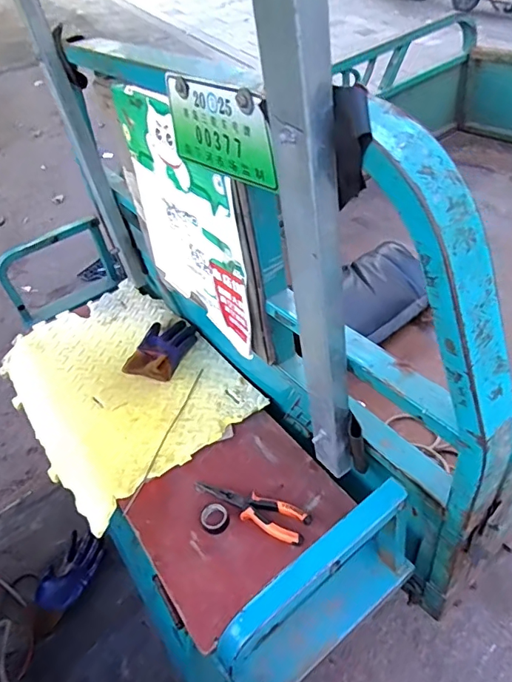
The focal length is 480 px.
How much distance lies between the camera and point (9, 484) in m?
1.705

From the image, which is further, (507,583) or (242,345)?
(507,583)

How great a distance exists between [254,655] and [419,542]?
286 mm

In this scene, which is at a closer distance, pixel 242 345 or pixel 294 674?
pixel 294 674

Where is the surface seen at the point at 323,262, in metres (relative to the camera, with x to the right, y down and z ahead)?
(0.065, -0.076, 0.461)

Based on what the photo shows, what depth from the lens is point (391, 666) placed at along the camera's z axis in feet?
4.026

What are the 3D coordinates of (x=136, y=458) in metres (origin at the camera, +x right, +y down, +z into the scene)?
(-0.212, 0.210, 0.852)

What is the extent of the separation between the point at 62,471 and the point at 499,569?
1.229 metres

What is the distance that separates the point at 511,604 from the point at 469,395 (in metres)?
1.223

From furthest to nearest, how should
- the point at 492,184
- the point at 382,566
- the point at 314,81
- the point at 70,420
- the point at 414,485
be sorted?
the point at 492,184
the point at 70,420
the point at 382,566
the point at 414,485
the point at 314,81

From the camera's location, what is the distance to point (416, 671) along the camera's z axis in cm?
122.1

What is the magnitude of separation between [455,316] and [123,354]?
2.705 ft

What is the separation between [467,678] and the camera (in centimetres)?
120.4

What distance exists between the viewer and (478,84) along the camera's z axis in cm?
173.7

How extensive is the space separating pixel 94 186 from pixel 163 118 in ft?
1.569

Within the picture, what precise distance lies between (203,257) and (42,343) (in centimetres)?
59.4

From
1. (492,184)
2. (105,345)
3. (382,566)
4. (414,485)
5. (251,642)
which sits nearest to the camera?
(251,642)

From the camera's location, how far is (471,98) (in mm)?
1782

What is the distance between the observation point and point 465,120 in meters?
1.850

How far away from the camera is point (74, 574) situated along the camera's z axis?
3.674ft

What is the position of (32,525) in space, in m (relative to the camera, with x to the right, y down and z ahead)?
(-0.581, 0.479, 1.245)

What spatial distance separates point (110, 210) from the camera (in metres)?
1.103

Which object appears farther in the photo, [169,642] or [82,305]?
[82,305]
